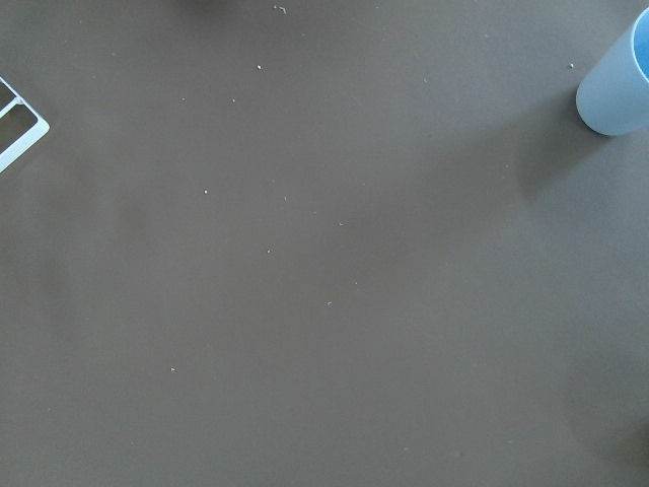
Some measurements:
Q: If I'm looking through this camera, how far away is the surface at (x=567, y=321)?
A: around 14.3in
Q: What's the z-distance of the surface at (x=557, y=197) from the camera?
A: around 14.9in
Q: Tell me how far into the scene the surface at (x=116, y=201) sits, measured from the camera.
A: around 14.1in
